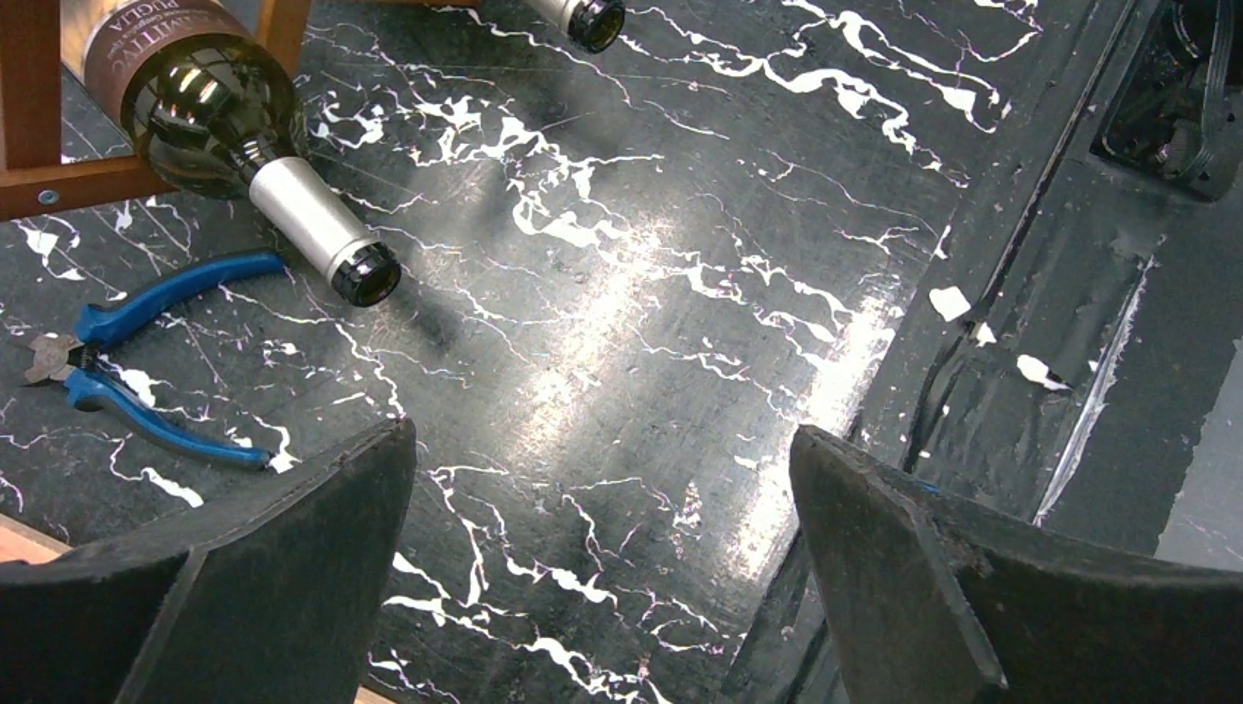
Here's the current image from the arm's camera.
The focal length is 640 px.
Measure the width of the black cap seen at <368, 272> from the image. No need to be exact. 3 cm
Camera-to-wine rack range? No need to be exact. 27 cm
